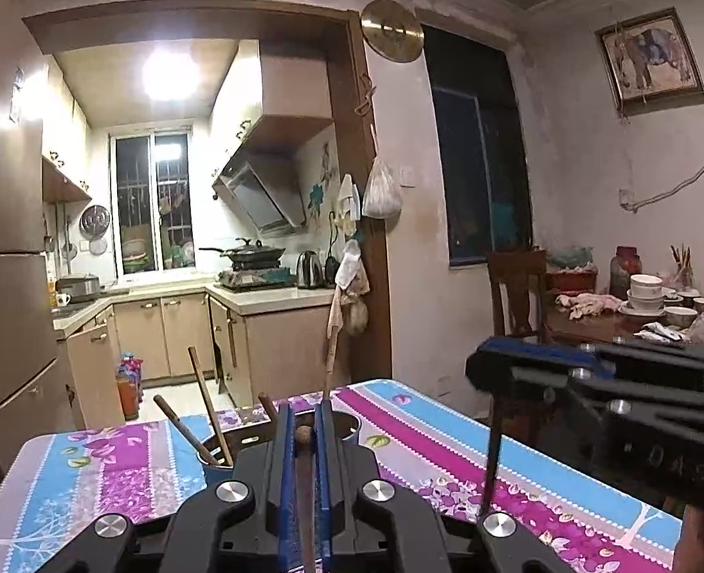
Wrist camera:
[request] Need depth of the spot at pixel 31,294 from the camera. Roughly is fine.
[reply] It's roughly 0.9 m from the lens.
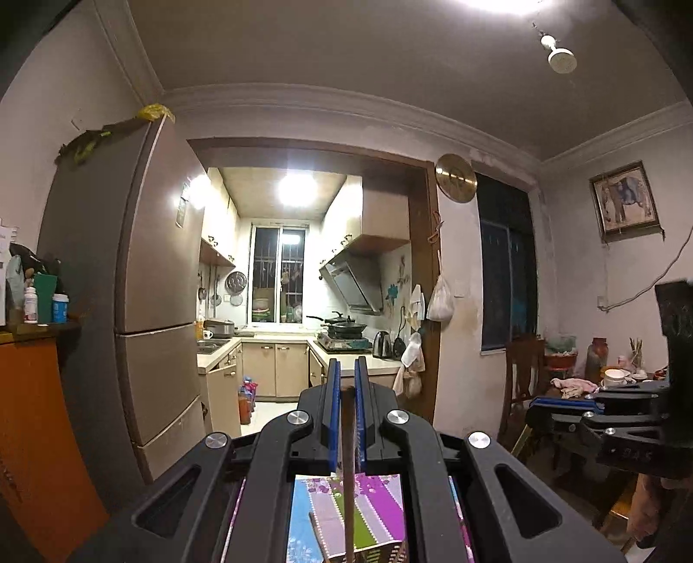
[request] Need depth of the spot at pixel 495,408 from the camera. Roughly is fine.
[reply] It's roughly 1.6 m from the lens.
